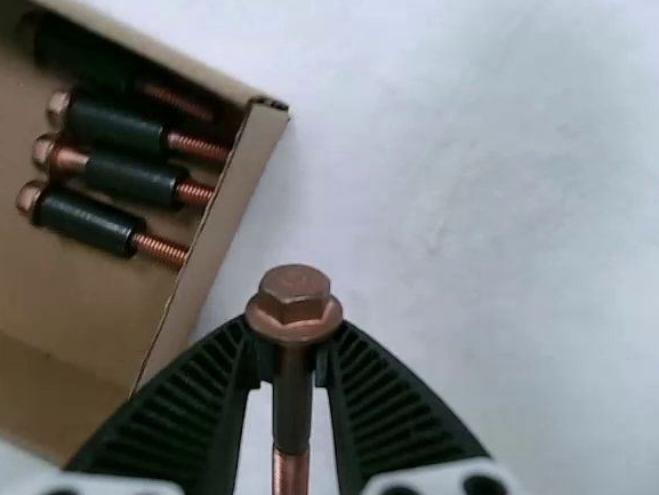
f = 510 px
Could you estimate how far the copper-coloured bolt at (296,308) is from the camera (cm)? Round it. Around 12 cm.
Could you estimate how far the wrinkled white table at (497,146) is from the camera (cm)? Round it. Around 20 cm.
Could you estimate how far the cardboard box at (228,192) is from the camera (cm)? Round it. Around 17 cm.
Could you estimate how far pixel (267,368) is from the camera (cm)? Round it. Around 12 cm.
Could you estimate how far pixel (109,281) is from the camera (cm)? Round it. Around 22 cm.
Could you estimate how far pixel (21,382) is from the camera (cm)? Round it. Around 21 cm.
